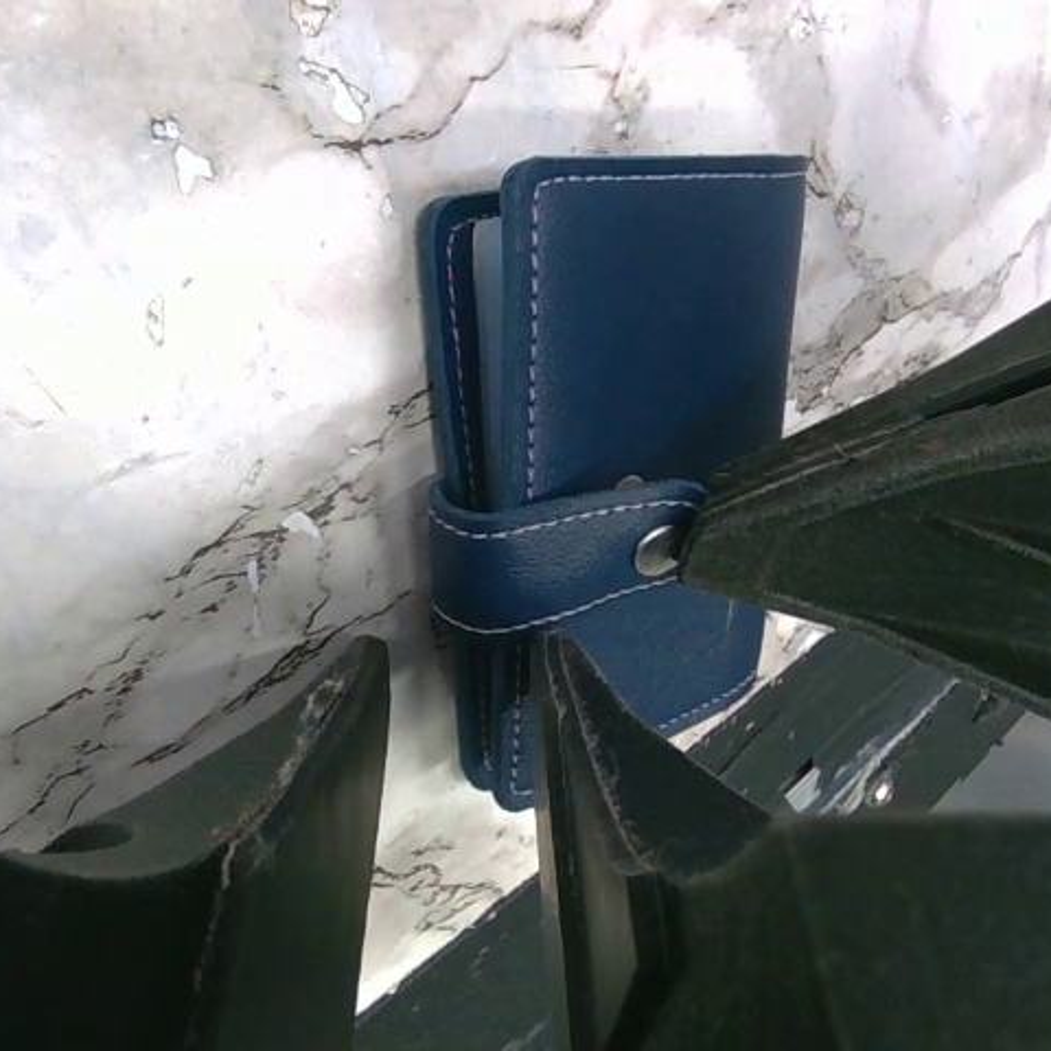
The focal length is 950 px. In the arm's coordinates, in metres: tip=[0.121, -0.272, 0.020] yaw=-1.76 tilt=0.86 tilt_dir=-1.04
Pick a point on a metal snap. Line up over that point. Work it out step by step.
Metal snap: pixel (657, 552)
Where the gripper would land: (462, 657)
Offset right in the image: about 0.026 m
Offset up in the image: about 0.015 m
Image right, in the arm's axes = (cos(yaw), sin(yaw)) = (cos(-1.76), sin(-1.76)) = (-0.188, -0.982)
Image up, in the arm's axes = (-sin(yaw), cos(yaw)) = (0.982, -0.188)
Move = offset right * image right + offset up * image up = 0.026 * (-0.188, -0.982) + 0.015 * (0.982, -0.188) = (0.010, -0.028) m
Goal = tip + move = (0.121, -0.272) + (0.010, -0.028) = (0.131, -0.300) m
Length of the move = sqrt(0.010^2 + (-0.028)^2) = 0.030 m
Lined up already (within 0.02 m)? 0.030 >= 0.02, so no
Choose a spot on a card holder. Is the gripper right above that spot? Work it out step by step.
Card holder: pixel (605, 272)
Where the gripper would land: (462, 657)
Offset right in the image: about 0.018 m
Offset up in the image: about 0.057 m
Image right, in the arm's axes = (cos(yaw), sin(yaw)) = (cos(-1.76), sin(-1.76)) = (-0.188, -0.982)
Image up, in the arm's axes = (-sin(yaw), cos(yaw)) = (0.982, -0.188)
Move = offset right * image right + offset up * image up = 0.018 * (-0.188, -0.982) + 0.057 * (0.982, -0.188) = (0.053, -0.028) m
Goal = tip + move = (0.121, -0.272) + (0.053, -0.028) = (0.174, -0.300) m
Length of the move = sqrt(0.053^2 + (-0.028)^2) = 0.060 m
Lined up (within 0.02 m)? 0.060 >= 0.02, so no
